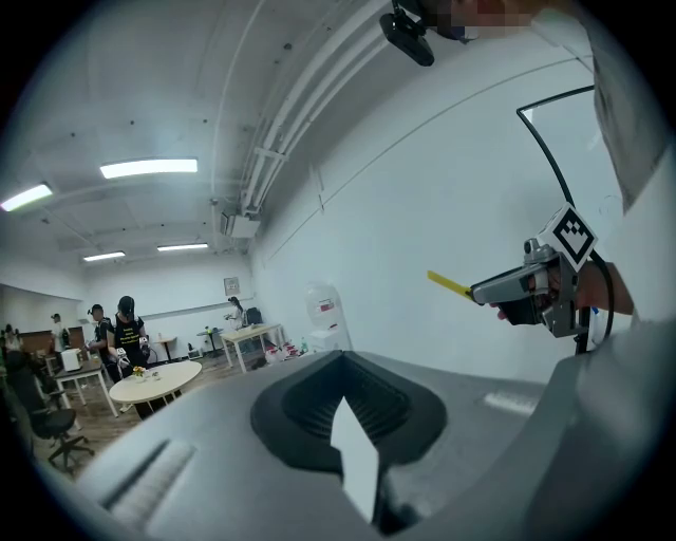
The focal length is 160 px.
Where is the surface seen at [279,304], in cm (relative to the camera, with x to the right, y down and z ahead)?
(-120.9, 67.5, 304.9)

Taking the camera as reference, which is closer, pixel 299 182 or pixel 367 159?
pixel 367 159

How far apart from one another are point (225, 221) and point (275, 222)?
3.361 feet

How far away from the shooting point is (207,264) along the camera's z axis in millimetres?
4034

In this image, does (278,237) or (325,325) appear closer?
(325,325)

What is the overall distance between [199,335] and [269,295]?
264.6 centimetres

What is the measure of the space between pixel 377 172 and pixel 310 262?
126.2 centimetres

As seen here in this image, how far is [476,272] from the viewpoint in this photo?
27.51 inches

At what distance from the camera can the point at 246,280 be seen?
4821 millimetres

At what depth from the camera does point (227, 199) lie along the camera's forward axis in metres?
2.466

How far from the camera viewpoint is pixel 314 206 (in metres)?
1.754

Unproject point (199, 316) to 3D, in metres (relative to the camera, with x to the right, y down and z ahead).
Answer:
(-4.055, 1.306, 3.632)

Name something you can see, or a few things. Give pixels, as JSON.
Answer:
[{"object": "knife", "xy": [448, 283]}]

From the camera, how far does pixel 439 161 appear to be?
743 mm

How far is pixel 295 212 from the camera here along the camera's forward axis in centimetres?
212.5

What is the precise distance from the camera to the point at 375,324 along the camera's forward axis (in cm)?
127.3

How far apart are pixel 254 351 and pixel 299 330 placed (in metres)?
2.243

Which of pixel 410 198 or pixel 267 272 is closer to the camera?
pixel 410 198
